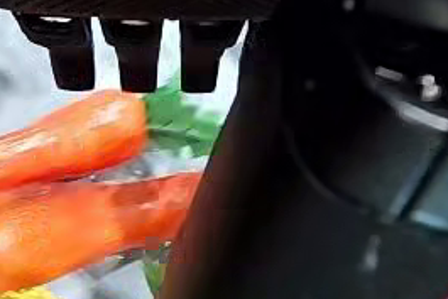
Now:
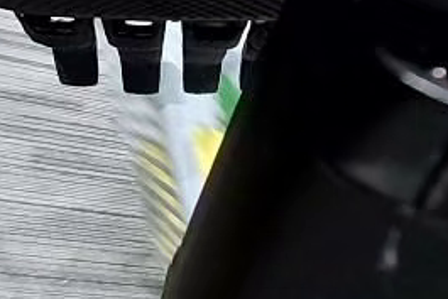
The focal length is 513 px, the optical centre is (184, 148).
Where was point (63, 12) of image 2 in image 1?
on the gripper
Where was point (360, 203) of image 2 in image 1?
on the gripper
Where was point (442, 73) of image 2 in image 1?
on the gripper
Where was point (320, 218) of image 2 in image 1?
on the gripper
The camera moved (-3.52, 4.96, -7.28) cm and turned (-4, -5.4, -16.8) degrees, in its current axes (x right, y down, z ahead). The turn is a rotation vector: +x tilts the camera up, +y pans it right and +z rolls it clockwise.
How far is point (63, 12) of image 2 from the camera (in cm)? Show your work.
Match in image 1: it moves with the camera, so can't triangulate
Depth: about 8.7 cm
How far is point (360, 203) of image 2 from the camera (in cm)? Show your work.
Match in image 1: it moves with the camera, so can't triangulate
Depth: about 5.2 cm
